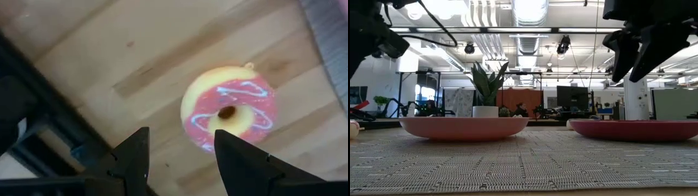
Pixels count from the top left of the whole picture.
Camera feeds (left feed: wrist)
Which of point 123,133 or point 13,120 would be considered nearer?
point 13,120

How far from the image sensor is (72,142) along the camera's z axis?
0.659ft

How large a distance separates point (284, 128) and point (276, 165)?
197 mm

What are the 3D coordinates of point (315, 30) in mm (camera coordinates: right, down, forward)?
(132, -63, 194)

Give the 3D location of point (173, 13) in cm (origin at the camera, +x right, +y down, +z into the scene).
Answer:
(-0.1, -7.3, 17.5)

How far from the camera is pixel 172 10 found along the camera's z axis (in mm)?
174

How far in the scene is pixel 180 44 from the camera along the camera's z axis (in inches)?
7.36

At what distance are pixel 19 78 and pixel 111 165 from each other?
154mm

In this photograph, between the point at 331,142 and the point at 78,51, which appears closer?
the point at 78,51

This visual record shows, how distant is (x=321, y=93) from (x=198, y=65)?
143 millimetres

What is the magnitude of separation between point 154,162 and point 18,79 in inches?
6.38

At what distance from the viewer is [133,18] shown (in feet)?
0.57

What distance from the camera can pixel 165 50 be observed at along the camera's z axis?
0.19 meters

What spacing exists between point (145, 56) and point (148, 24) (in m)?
0.03

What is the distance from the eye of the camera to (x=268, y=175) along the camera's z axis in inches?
2.50

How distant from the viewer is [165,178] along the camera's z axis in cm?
25.4

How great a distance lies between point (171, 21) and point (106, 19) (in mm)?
56

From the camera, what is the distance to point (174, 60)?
192 millimetres

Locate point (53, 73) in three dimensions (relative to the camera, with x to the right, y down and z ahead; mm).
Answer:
(-113, -23, 185)

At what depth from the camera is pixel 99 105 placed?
20.2 centimetres

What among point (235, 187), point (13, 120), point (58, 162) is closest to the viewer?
point (235, 187)

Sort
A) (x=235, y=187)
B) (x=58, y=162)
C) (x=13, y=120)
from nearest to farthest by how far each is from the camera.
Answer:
(x=235, y=187)
(x=13, y=120)
(x=58, y=162)
